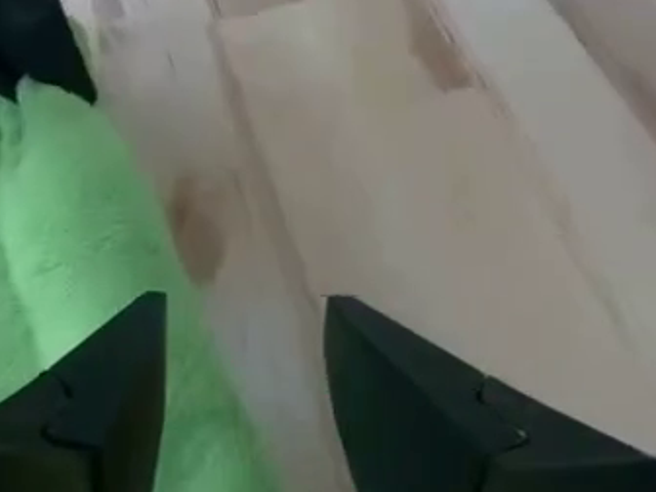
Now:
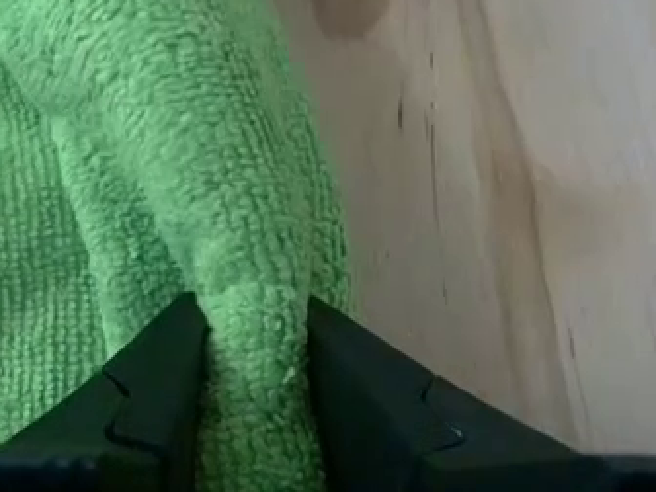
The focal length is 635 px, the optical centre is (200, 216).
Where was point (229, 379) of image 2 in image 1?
moved
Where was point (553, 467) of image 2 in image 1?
on the gripper
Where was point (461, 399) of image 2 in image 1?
on the gripper
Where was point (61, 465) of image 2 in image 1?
on the gripper
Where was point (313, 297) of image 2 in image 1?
on the gripper
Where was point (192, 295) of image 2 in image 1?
on the gripper
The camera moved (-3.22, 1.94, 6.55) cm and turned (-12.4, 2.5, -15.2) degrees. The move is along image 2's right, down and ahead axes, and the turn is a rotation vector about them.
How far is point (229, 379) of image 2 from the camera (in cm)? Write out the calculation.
Same point in image 1: it moved, so can't triangulate
Estimated depth: about 9.0 cm
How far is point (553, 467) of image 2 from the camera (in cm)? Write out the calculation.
Same point in image 1: it moves with the camera, so can't triangulate
Estimated depth: about 4.0 cm
